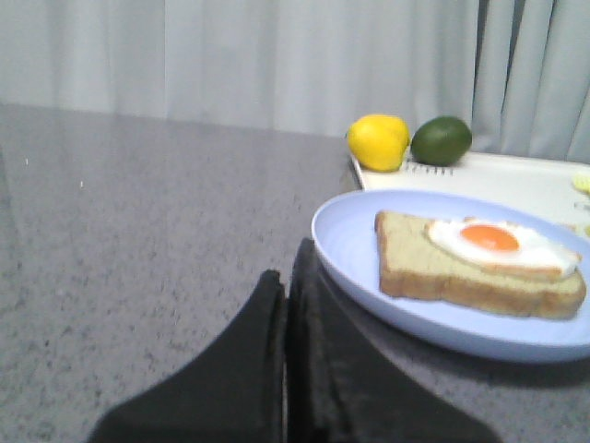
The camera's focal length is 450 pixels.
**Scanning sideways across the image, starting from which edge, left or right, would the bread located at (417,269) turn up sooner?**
right

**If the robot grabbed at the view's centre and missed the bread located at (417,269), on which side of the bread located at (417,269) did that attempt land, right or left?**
left

